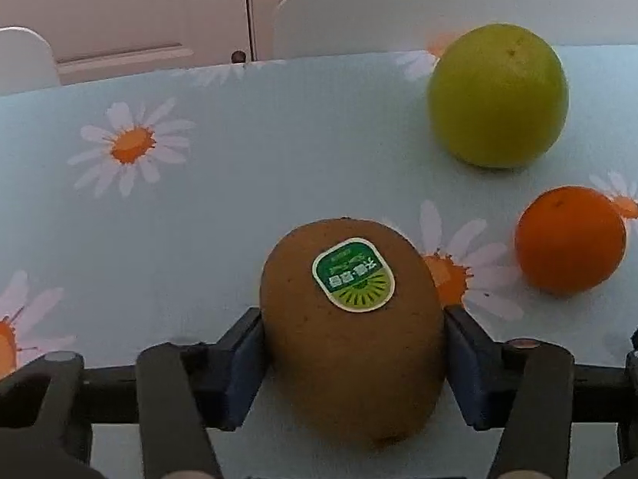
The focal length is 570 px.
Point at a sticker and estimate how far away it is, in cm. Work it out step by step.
Pixel: (353, 274)
Endpoints: (327, 296), (382, 257)
Size in the image = √((382 − 327)² + (296 − 257)²) = 67 px
Real size ≈ 1.7 cm
Depth = focal length × real size / size in the image = 570 × 1.7 / 67 = 14.5 cm
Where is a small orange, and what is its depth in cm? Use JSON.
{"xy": [570, 242], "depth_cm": 16.7}
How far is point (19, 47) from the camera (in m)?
0.223
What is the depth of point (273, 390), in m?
0.157
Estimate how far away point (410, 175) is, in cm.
21.8
